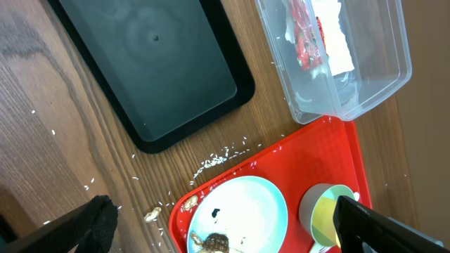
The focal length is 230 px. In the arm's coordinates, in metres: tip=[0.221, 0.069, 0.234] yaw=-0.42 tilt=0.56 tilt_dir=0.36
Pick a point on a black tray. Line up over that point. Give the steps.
Black tray: at (211, 97)
Going straight down, the gripper lands at: (151, 138)
Offset right in the picture ≈ 0.089 m
Offset up in the picture ≈ 0.060 m
Picture right, in the arm's axes = (cos(yaw), sin(yaw)) = (cos(-0.42), sin(-0.42)) = (0.913, -0.408)
Picture up, in the arm's axes = (-sin(yaw), cos(yaw)) = (0.408, 0.913)
Move = offset right × picture right + offset up × picture up = 0.089 × (0.913, -0.408) + 0.060 × (0.408, 0.913) = (0.106, 0.018) m
New position = tip + move = (0.221, 0.069) + (0.106, 0.018) = (0.327, 0.087) m
Length of the move = √(0.106² + 0.018²) = 0.108 m
Lined up before the move (within 0.02 m)? 0.108 ≥ 0.02, so no
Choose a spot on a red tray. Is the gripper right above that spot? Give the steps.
Red tray: at (314, 157)
Going straight down, the gripper lands at: (151, 138)
Offset right in the picture ≈ 0.307 m
Offset up in the picture ≈ -0.051 m
Picture right, in the arm's axes = (cos(yaw), sin(yaw)) = (cos(-0.42), sin(-0.42)) = (0.913, -0.408)
Picture up, in the arm's axes = (-sin(yaw), cos(yaw)) = (0.408, 0.913)
Move = offset right × picture right + offset up × picture up = 0.307 × (0.913, -0.408) + (-0.051) × (0.408, 0.913) = (0.259, -0.172) m
New position = tip + move = (0.221, 0.069) + (0.259, -0.172) = (0.480, -0.103) m
Length of the move = √(0.259² + (-0.172)²) = 0.311 m
Lined up (within 0.02 m)? 0.311 ≥ 0.02, so no
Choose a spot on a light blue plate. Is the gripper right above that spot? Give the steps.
Light blue plate: at (247, 197)
Going straight down, the gripper lands at: (151, 138)
Offset right in the picture ≈ 0.153 m
Offset up in the picture ≈ -0.108 m
Picture right, in the arm's axes = (cos(yaw), sin(yaw)) = (cos(-0.42), sin(-0.42)) = (0.913, -0.408)
Picture up, in the arm's axes = (-sin(yaw), cos(yaw)) = (0.408, 0.913)
Move = offset right × picture right + offset up × picture up = 0.153 × (0.913, -0.408) + (-0.108) × (0.408, 0.913) = (0.096, -0.161) m
New position = tip + move = (0.221, 0.069) + (0.096, -0.161) = (0.317, -0.092) m
Length of the move = √(0.096² + (-0.161)²) = 0.187 m
Lined up (within 0.02 m)? 0.187 ≥ 0.02, so no
